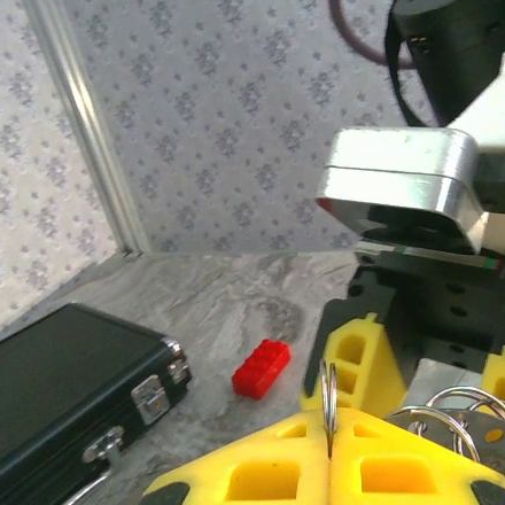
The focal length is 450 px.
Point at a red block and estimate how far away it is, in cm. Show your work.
Location: (257, 374)
Endpoints: (241, 395), (280, 342)
Size in pixels = √((280 − 241)² + (395 − 342)²) = 66 px
Physical size ≈ 6.6 cm
Depth = focal length × physical size / size in pixels = 450 × 6.6 / 66 = 45.0 cm
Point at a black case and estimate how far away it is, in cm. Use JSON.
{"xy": [43, 406], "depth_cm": 36.7}
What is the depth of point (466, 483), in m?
0.063
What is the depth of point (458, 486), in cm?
6.2
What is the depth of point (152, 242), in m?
0.891
